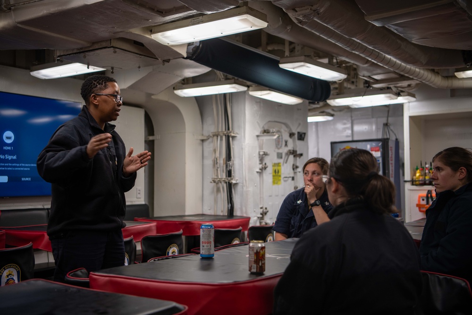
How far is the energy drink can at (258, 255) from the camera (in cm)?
204.3
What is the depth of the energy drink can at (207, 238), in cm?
248.0
